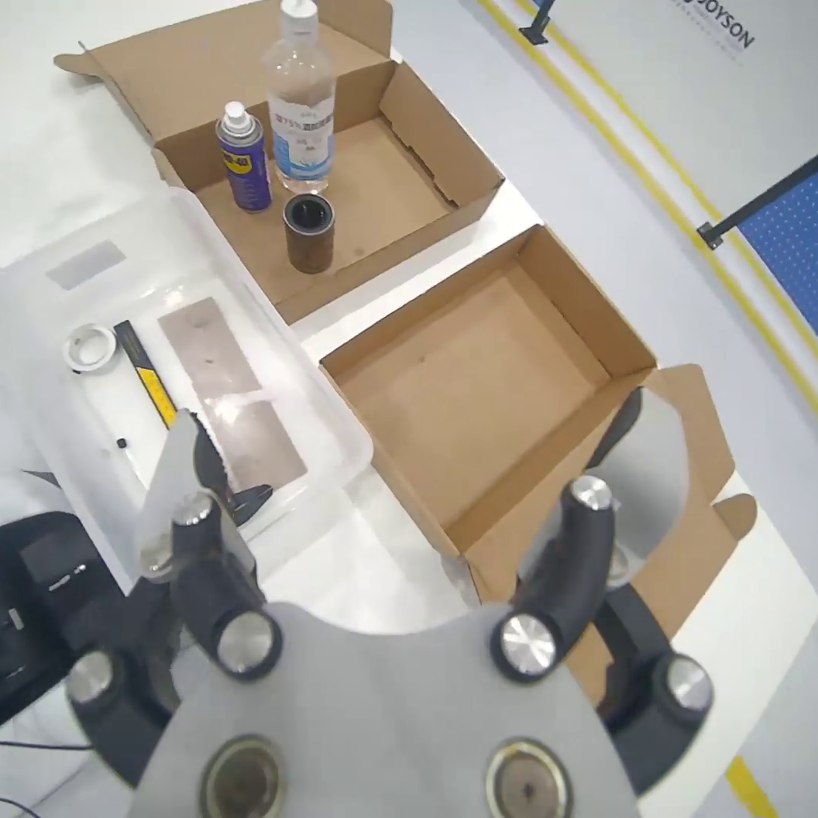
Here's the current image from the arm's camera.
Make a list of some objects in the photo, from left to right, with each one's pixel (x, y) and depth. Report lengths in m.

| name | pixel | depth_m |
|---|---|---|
| white tape roll | [89, 347] | 0.355 |
| yellow black utility knife | [125, 334] | 0.360 |
| blue spray can | [239, 134] | 0.337 |
| clear plastic bottle | [302, 82] | 0.318 |
| brown cylindrical can | [308, 218] | 0.385 |
| open cardboard box | [405, 177] | 0.482 |
| open cardboard box | [493, 388] | 0.433 |

